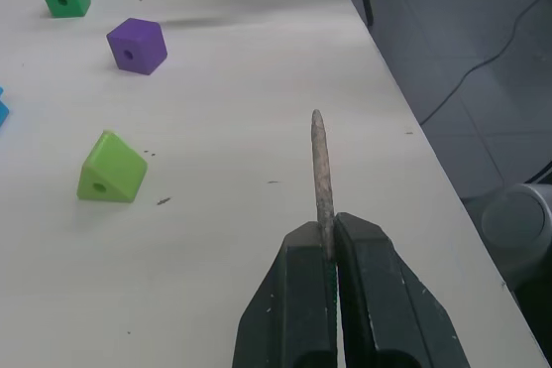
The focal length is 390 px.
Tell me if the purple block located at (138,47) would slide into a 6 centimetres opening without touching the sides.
Yes.
